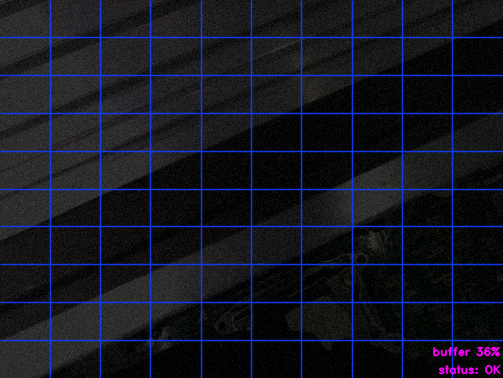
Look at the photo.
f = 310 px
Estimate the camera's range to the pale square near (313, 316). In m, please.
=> 0.185 m
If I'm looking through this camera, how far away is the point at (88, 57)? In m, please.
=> 0.204 m
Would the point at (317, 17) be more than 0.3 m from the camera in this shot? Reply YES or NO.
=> NO
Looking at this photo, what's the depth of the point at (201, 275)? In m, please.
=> 0.042 m
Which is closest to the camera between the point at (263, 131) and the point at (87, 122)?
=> the point at (263, 131)
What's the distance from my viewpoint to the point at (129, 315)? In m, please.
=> 0.041 m
